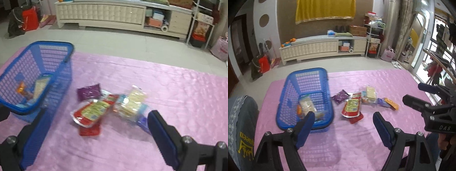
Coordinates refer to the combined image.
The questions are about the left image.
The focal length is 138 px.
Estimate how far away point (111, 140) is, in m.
0.31
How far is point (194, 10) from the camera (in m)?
1.15
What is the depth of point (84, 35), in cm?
155.2
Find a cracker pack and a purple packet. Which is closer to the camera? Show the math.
Cracker pack: at (132, 101), depth ~ 33.9 cm
Purple packet: at (88, 91), depth ~ 41.3 cm
Comparison: 33.9 < 41.3
Closer: cracker pack
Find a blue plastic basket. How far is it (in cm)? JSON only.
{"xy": [53, 51], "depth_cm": 43.2}
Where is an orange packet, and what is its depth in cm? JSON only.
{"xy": [20, 88], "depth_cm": 33.2}
